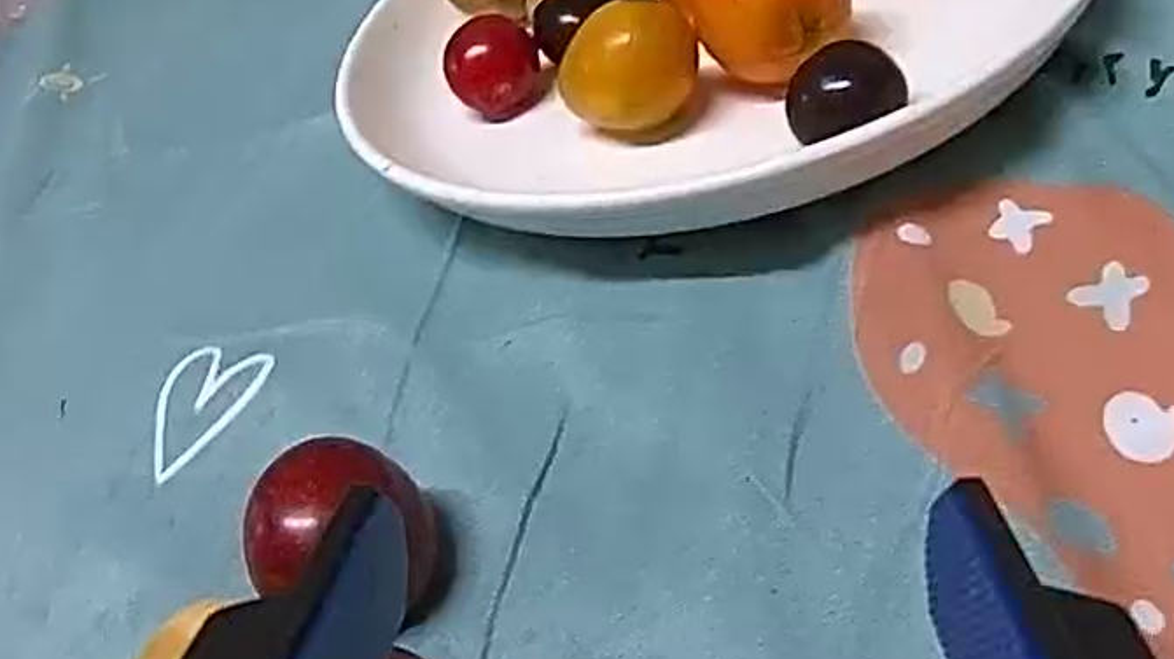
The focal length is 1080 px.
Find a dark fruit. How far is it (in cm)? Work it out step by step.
Location: (845, 88)
Opposite edges: (786, 110), (895, 62)
Apparent size = sqrt((895 - 786)**2 + (110 - 62)**2) = 119 px
True size ~ 3.0 cm
Depth = focal length * true size / apparent size = 1080 * 3.0 / 119 = 27.2 cm
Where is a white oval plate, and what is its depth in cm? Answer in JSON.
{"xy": [971, 16], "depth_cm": 31.0}
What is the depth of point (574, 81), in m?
0.30
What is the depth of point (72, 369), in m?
0.32
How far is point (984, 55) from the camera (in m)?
0.29
